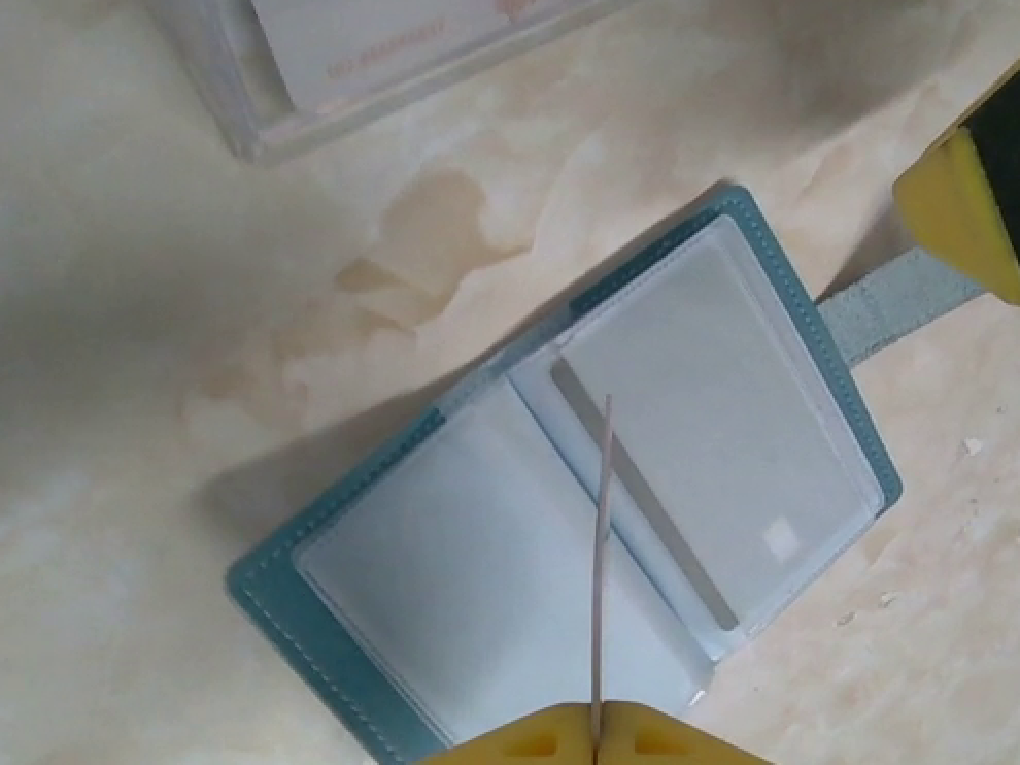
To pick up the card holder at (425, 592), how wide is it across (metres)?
0.097m.
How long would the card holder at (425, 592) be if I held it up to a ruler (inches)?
6.1in.
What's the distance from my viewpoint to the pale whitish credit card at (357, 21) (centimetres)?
17.2cm.
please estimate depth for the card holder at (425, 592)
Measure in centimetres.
17.4cm.
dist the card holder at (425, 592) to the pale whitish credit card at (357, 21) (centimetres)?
12.3cm.
